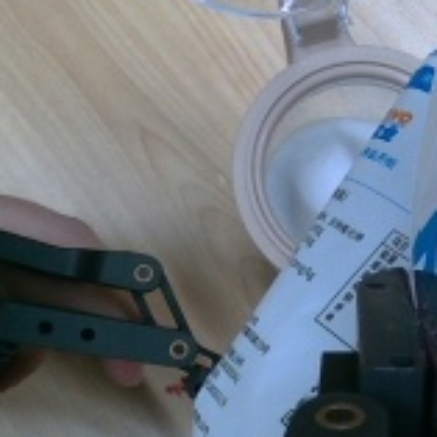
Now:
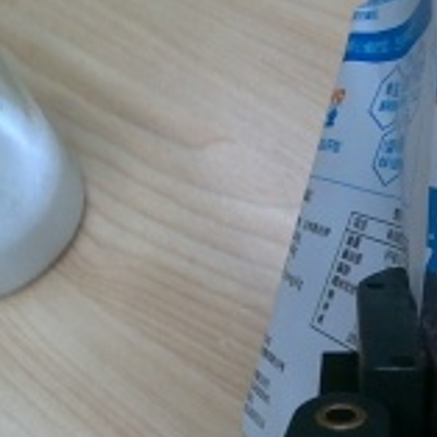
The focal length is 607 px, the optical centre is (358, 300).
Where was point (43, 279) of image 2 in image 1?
hidden
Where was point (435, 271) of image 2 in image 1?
on the gripper
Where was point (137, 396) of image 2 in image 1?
out of view
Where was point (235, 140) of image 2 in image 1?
out of view
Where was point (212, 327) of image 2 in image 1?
out of view
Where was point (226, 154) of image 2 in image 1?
out of view
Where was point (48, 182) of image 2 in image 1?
out of view
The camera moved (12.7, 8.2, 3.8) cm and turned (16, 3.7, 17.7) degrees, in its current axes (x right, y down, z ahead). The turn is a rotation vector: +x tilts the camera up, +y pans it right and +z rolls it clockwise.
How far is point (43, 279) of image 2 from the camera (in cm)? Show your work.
In image 1: hidden, so can't triangulate
Estimated depth: about 22.8 cm
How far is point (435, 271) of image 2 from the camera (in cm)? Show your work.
In image 1: it moves with the camera, so can't triangulate
Estimated depth: about 12.4 cm
